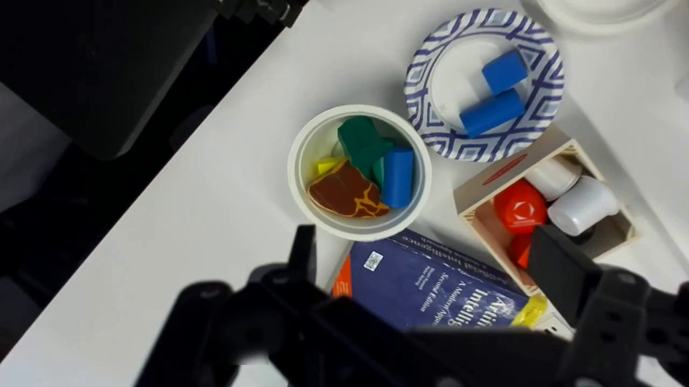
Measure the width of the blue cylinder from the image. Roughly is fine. Around 3 cm across.
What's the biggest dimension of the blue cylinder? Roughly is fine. Somewhere around 7 cm.
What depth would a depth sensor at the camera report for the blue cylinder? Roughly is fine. 44 cm or so.
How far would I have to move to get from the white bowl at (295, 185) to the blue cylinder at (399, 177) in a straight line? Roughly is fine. The distance is about 12 cm.
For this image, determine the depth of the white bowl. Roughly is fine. It's 44 cm away.
